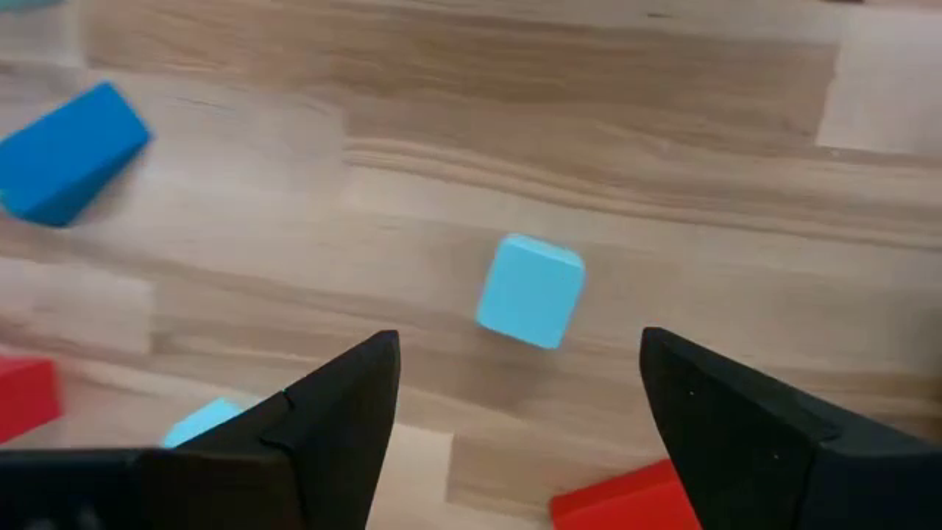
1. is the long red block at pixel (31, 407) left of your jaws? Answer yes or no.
Yes
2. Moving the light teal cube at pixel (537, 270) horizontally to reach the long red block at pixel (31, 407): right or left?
Left
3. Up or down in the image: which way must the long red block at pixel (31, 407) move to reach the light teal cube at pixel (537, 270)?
Up
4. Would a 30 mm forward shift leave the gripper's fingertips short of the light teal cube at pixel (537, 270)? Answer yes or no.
Yes
